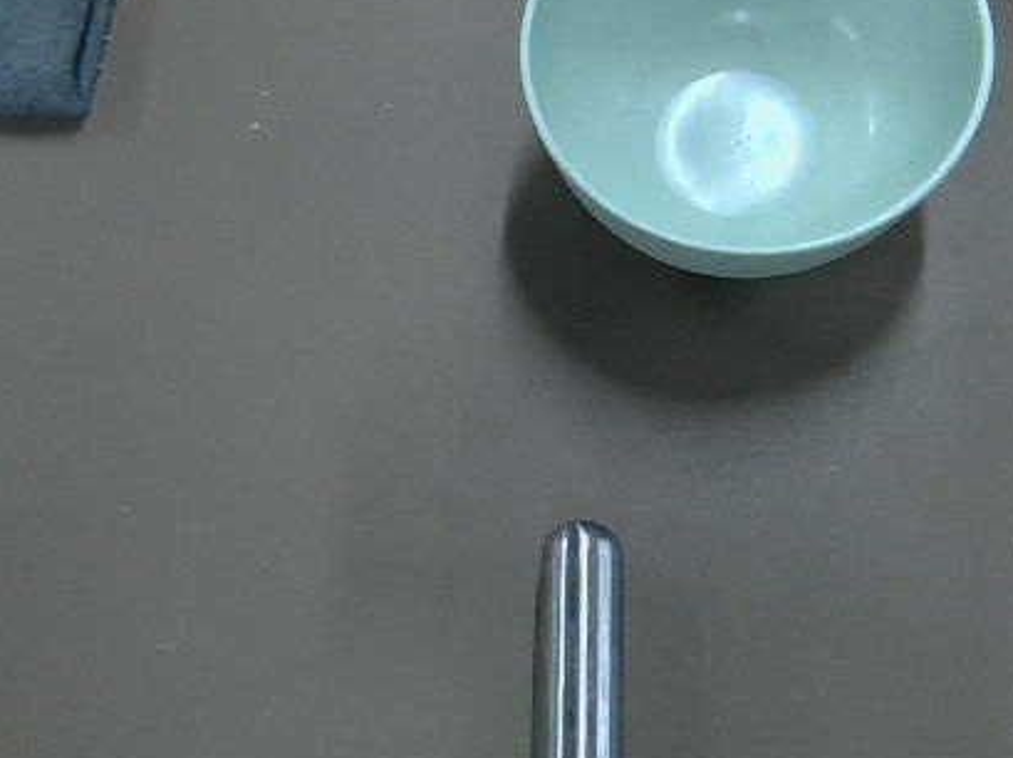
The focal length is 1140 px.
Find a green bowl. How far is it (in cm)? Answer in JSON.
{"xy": [759, 78], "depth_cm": 37.7}
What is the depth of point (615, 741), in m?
0.322
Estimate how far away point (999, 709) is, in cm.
33.1
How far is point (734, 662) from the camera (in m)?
0.339
